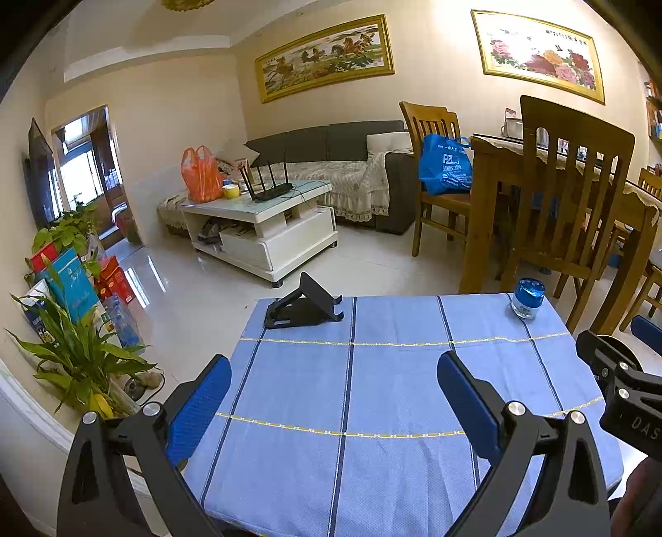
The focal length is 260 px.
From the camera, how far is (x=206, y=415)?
0.266ft

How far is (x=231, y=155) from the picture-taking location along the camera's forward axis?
290.6cm

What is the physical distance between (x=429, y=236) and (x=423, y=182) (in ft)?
1.79

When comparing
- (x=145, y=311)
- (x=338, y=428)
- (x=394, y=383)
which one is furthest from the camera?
(x=145, y=311)

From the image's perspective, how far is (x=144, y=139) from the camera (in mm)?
2031

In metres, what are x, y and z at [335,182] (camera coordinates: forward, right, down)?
(1.775, 0.019, -0.757)

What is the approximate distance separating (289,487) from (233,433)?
111mm

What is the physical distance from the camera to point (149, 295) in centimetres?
153.8

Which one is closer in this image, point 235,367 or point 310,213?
point 235,367

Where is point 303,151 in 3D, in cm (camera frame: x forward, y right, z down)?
(250.6, -32.6, -147.0)

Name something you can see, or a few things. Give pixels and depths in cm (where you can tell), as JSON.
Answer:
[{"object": "blue striped tablecloth", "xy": [393, 392], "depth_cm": 32.1}, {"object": "black phone stand", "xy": [304, 307]}]

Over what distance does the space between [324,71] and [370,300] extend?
2.82 meters

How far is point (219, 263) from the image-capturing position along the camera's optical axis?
176.1 centimetres

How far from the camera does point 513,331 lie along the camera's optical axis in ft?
1.19

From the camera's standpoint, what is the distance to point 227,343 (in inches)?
42.34

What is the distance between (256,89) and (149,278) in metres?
2.82

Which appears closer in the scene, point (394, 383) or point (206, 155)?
point (394, 383)

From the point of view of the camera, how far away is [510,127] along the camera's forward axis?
3.690ft
